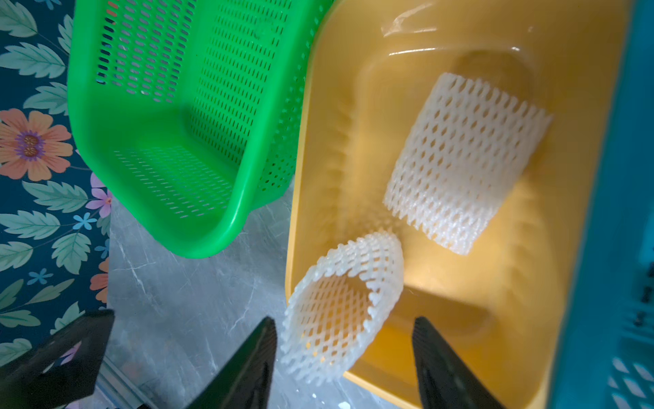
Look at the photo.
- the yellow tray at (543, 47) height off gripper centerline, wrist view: 4.0 inches up
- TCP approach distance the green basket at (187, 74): 10.6 inches
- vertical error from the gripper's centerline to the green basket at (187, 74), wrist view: 3.6 inches up
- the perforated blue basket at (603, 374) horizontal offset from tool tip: 3.4 inches right
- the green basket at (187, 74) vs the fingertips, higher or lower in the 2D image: higher
